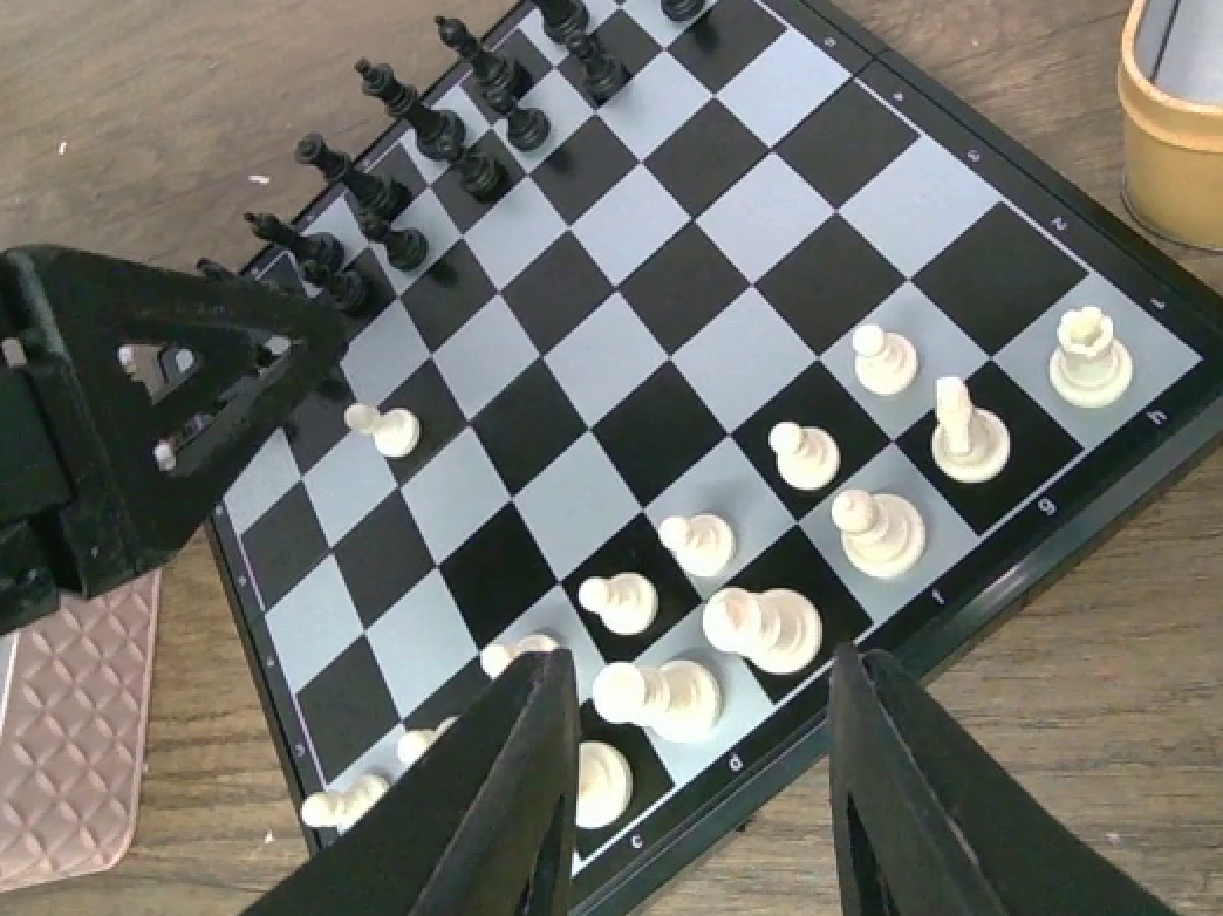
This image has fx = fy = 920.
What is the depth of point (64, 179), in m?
0.492
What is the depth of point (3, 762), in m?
0.279
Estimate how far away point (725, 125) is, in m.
0.288
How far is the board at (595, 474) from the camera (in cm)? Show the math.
Physical span ≈ 27.8 cm
Edges: (284, 762), (982, 119)
Apparent span = √((982 − 284)² + (762 − 119)²) = 949 px
Distance = focal length × physical span / apparent span = 920 × 27.8 / 949 = 27.0 cm
